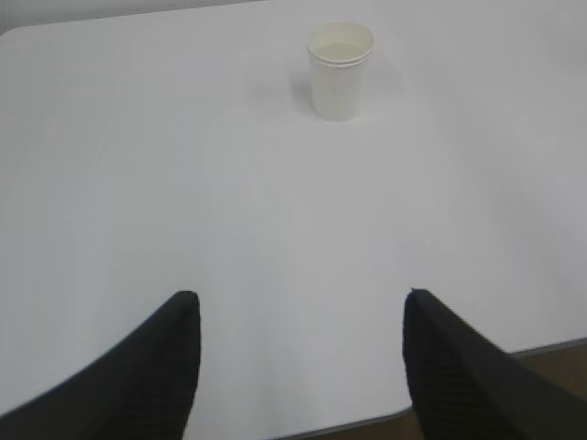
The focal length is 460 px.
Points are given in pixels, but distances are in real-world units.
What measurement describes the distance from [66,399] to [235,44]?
0.601 meters

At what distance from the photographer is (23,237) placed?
43.6 cm

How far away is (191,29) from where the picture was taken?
2.087 ft

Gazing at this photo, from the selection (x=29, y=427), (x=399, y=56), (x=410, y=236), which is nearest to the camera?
(x=29, y=427)

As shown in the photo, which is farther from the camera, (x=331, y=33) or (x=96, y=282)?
(x=331, y=33)

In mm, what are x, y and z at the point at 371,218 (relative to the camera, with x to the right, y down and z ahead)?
(75, -2, 436)

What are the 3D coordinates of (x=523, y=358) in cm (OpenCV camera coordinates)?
(18.1, 10.9, 36.7)

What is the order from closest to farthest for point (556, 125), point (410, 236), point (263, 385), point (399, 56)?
point (263, 385) → point (410, 236) → point (556, 125) → point (399, 56)

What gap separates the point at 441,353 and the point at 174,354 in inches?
2.19

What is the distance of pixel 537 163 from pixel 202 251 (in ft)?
1.138

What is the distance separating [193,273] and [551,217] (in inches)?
13.07

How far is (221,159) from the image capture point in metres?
0.488

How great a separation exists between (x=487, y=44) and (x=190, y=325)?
0.611 metres

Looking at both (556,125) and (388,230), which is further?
(556,125)

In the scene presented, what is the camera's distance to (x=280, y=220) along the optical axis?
43.9 cm

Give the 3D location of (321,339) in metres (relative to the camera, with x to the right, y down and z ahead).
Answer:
(0.022, 0.095, 0.369)

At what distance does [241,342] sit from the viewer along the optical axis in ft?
1.211

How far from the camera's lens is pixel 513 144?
0.486 meters

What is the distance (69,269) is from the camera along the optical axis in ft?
1.358

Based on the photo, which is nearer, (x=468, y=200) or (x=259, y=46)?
(x=468, y=200)

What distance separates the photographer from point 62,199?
1.515ft

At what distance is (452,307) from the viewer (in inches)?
14.97

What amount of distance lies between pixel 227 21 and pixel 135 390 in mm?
647
